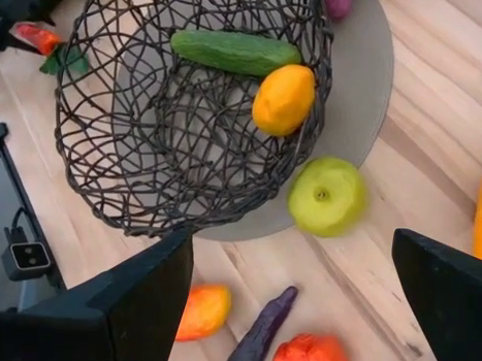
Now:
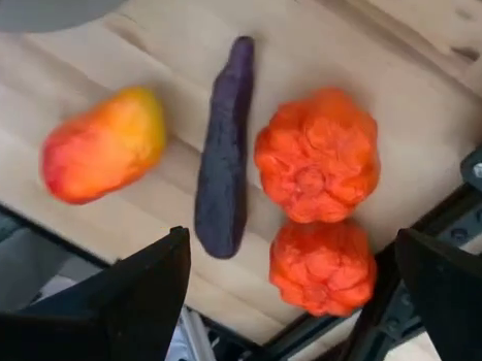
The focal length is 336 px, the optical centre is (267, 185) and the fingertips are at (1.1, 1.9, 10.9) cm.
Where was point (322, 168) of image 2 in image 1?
out of view
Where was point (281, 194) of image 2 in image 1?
out of view
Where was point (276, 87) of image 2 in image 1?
[300, 320]
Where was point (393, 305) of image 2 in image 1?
out of view
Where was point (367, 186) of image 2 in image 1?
out of view
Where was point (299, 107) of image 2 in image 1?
[310, 339]
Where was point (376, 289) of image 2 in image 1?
out of view
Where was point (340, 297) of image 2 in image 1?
out of view
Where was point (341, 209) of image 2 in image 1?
out of view
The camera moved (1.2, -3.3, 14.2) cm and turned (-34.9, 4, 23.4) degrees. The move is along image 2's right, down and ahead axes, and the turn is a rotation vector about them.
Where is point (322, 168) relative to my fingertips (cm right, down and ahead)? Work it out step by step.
In image 1: out of view, so can't triangulate
Depth by eye ~ 17.8 cm
Right of the camera = (x - centre x) * depth / focal length = (322 - 267) * 17.8 / 336 = 2.9 cm
Down from the camera = (y - centre y) * depth / focal length = (168 - 185) * 17.8 / 336 = -0.9 cm
From the fingertips = (right, down, depth) - fingertips = (2.9, -0.9, 17.8) - (1.1, 1.9, 10.9) = (1.8, -2.8, 6.9) cm
Would closing now pinch that exact spot? no
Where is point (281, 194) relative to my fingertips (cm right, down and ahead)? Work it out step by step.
In image 1: out of view, so can't triangulate
Depth by eye ~ 19.1 cm
Right of the camera = (x - centre x) * depth / focal length = (281 - 267) * 19.1 / 336 = 0.8 cm
Down from the camera = (y - centre y) * depth / focal length = (194 - 185) * 19.1 / 336 = 0.5 cm
From the fingertips = (right, down, depth) - fingertips = (0.8, 0.5, 19.1) - (1.1, 1.9, 10.9) = (-0.3, -1.4, 8.2) cm
Would closing now pinch that exact spot? no
